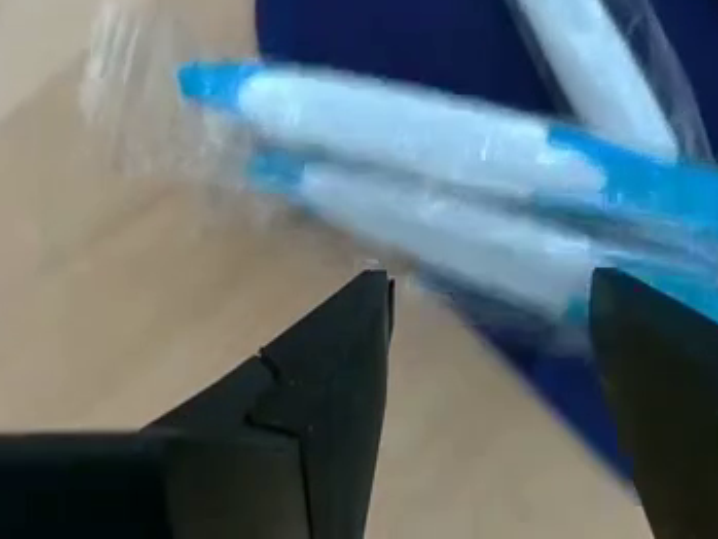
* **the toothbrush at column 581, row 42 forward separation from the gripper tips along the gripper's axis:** 2 cm.
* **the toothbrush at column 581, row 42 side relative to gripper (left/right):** Right.
